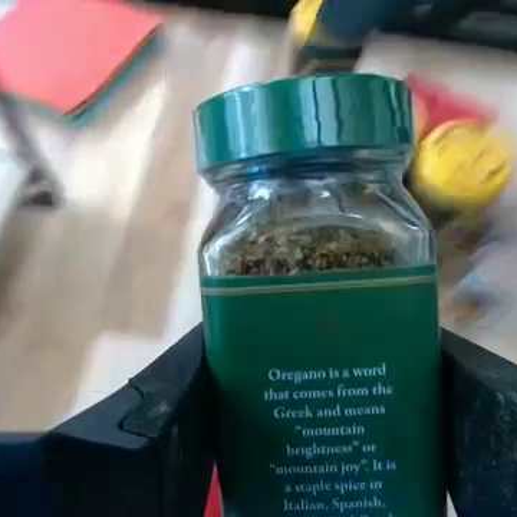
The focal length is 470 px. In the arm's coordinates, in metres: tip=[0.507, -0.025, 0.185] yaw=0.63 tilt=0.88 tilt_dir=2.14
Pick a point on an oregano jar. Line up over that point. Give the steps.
Oregano jar: at (316, 273)
Going straight down, the gripper lands at: (316, 343)
Gap right in the image ≈ -0.006 m
Gap up in the image ≈ -0.001 m
Image right, in the arm's axes = (cos(yaw), sin(yaw)) = (cos(0.63), sin(0.63)) = (0.808, 0.589)
Image up, in the arm's axes = (-sin(yaw), cos(yaw)) = (-0.589, 0.808)
Move = gap right × image right + gap up × image up = -0.006 × (0.808, 0.589) + (-0.001) × (-0.589, 0.808) = (-0.004, -0.004) m
Target = tip + move = (0.507, -0.025) + (-0.004, -0.004) = (0.503, -0.029) m
Length of the move = √((-0.004)² + (-0.004)²) = 0.006 m
Lined up already (within 0.02 m)? 0.006 < 0.02, so yes
